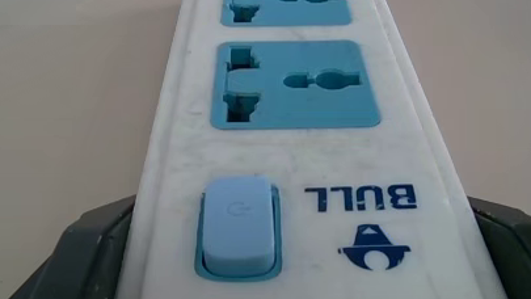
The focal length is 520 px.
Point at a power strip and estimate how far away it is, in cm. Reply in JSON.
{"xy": [310, 286], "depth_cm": 7.2}
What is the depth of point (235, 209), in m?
0.077
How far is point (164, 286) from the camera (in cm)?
7.2
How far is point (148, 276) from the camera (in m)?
0.073
